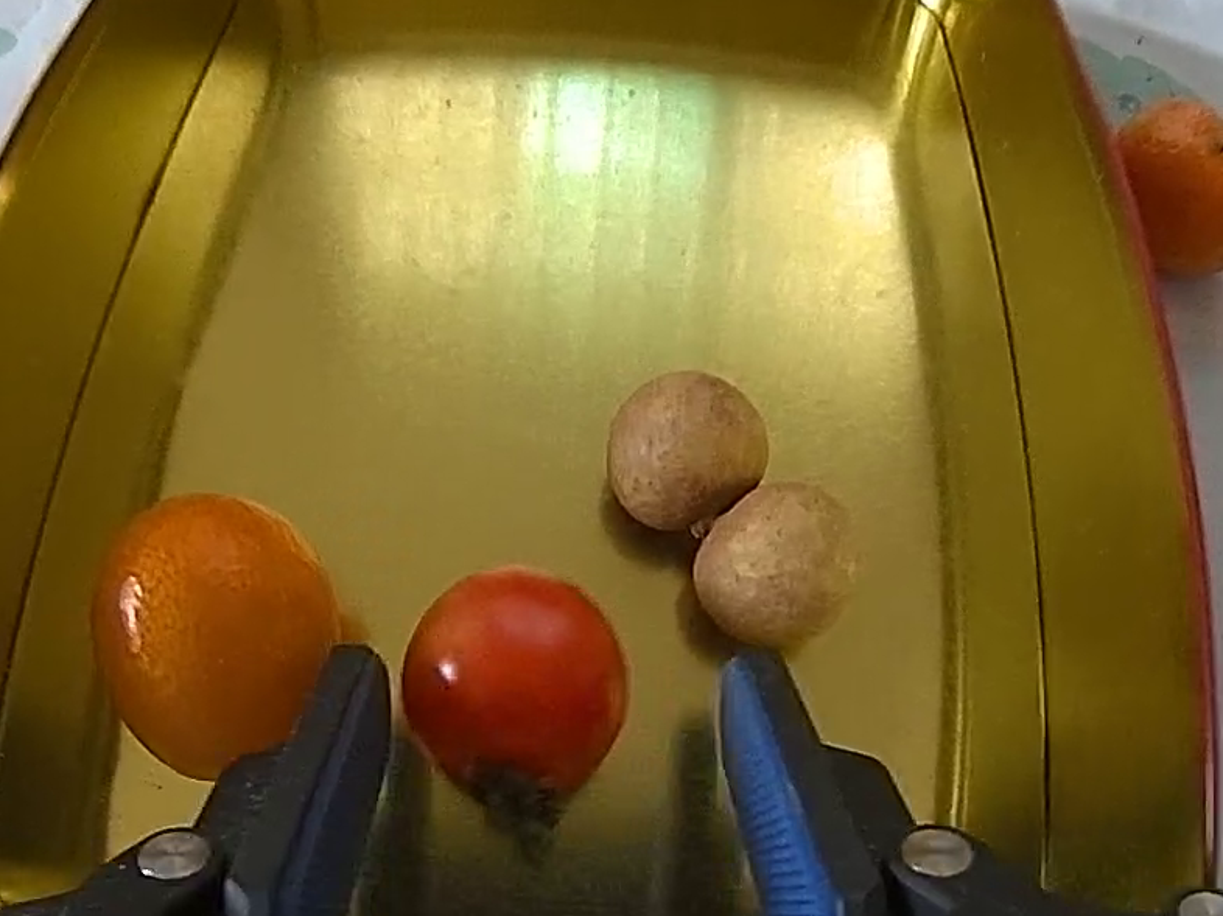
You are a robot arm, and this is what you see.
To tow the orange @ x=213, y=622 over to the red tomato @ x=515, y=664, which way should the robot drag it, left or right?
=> right
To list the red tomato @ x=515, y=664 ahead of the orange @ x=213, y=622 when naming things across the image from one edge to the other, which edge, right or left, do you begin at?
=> right
